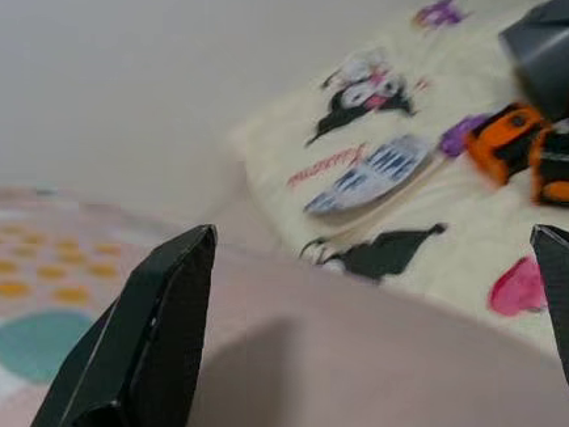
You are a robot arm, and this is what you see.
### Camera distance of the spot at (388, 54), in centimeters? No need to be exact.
100 centimeters.

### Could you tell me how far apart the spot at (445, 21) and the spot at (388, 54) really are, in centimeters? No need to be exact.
12 centimeters.

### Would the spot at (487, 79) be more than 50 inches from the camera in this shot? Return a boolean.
False

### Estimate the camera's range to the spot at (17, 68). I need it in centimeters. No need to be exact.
88 centimeters.

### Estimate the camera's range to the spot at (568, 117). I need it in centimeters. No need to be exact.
63 centimeters.

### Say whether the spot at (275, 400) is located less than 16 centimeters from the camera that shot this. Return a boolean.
True

